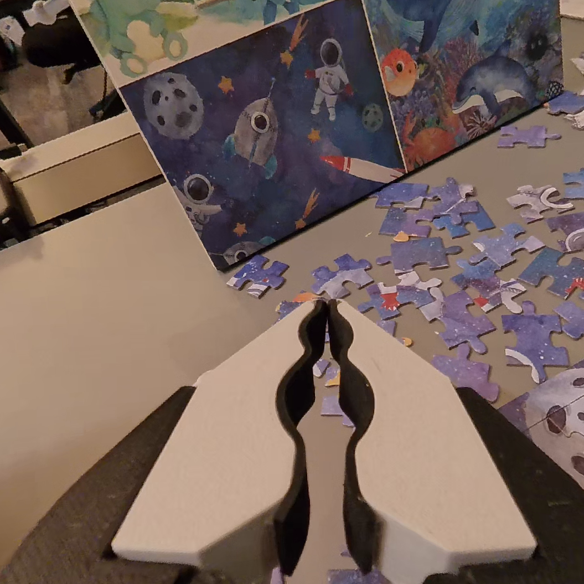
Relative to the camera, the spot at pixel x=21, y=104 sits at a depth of 2958 millimeters.
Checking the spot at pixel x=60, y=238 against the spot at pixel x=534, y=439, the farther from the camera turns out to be the spot at pixel x=60, y=238.
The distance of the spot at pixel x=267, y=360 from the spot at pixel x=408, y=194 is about 239 millimeters.
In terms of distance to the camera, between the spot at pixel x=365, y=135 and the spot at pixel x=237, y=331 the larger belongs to the spot at pixel x=365, y=135.
